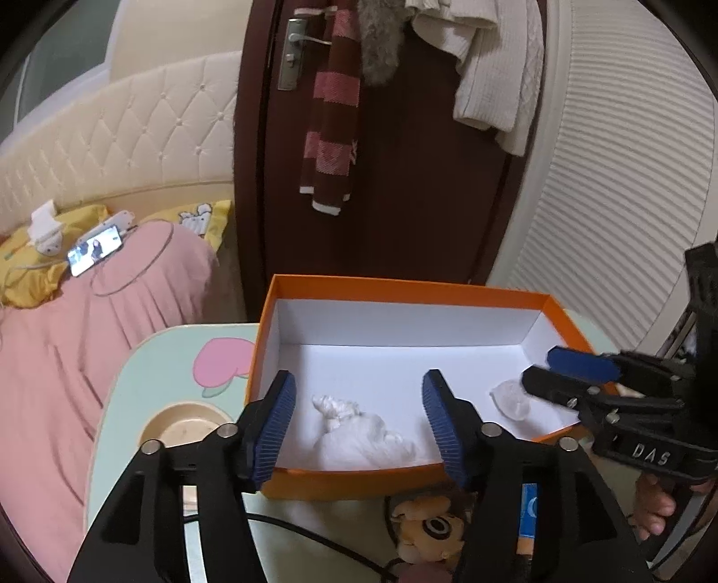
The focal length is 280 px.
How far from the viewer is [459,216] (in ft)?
2.42

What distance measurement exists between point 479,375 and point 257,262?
0.66 meters

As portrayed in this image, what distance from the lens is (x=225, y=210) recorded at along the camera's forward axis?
23.05 inches

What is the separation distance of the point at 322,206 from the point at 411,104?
0.34 m

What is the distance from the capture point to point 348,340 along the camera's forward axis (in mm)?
213

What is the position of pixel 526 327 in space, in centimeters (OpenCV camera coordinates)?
(16.0, 2.2, 22.8)

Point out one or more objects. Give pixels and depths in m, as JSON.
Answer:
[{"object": "crumpled white tissue wad", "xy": [359, 430], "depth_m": 0.131}, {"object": "plush toy", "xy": [426, 525], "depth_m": 0.096}, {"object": "orange box", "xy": [404, 287], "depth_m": 0.189}]

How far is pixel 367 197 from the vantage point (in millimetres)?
668

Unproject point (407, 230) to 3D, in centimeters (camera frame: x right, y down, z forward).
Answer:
(13.8, -20.6, 74.4)

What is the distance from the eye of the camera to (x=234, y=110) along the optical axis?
46.5 cm

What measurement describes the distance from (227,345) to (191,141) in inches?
23.00

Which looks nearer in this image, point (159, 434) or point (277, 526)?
point (277, 526)

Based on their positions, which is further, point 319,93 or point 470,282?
point 470,282

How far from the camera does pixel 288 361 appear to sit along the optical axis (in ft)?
0.65

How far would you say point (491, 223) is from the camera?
0.76m

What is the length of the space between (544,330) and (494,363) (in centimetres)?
6.0

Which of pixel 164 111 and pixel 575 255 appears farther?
pixel 575 255

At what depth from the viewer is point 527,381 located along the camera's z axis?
138mm
